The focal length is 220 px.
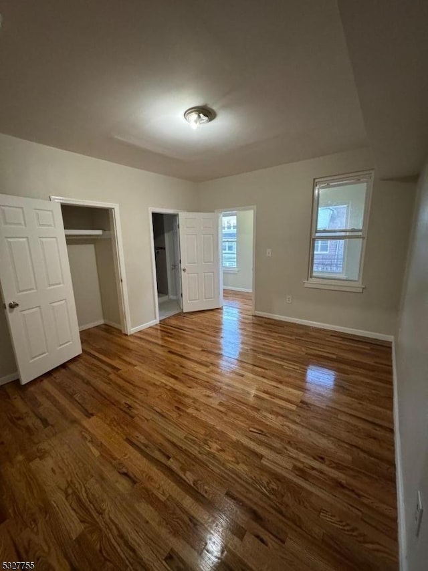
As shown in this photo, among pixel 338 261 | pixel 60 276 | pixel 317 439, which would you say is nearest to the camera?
pixel 317 439

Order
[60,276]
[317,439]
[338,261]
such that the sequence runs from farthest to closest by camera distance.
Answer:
[338,261] > [60,276] > [317,439]

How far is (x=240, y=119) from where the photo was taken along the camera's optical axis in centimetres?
212

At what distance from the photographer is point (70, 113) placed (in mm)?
1985

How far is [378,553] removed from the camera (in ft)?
3.62

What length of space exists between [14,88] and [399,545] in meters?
3.70

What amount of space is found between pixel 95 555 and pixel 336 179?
14.4 ft

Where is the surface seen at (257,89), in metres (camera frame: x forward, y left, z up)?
(1.70, -0.34, 1.50)

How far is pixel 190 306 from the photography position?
4.71 meters

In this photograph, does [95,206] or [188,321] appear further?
[188,321]

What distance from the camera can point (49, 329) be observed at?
2.70m

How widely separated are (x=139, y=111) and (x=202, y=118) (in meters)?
0.57

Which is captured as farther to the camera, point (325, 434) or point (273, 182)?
point (273, 182)

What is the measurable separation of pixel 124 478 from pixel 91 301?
332 cm

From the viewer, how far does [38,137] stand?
240 centimetres

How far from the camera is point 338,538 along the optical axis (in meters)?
1.16

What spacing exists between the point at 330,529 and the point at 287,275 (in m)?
3.20

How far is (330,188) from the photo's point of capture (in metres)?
3.44

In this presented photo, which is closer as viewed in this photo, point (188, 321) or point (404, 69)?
point (404, 69)

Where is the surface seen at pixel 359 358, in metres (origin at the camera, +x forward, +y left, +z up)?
(2.80, -1.84, -0.93)

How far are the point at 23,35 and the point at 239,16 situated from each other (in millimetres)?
1184

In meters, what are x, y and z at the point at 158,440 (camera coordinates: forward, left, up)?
(1.75, 0.44, -1.22)

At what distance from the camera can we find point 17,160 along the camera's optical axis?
95.5 inches
